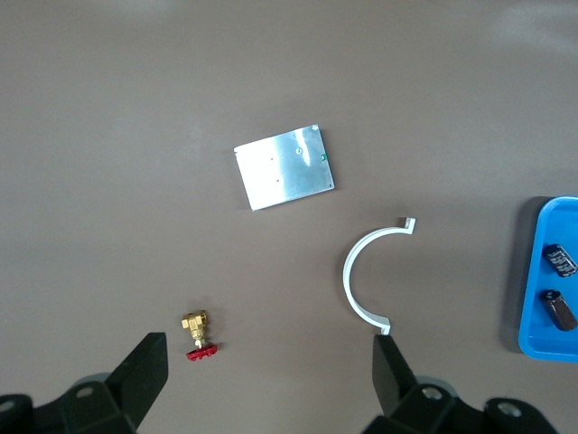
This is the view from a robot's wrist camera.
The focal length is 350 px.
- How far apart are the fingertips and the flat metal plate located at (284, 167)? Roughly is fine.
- 15 inches
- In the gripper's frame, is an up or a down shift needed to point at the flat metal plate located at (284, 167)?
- up
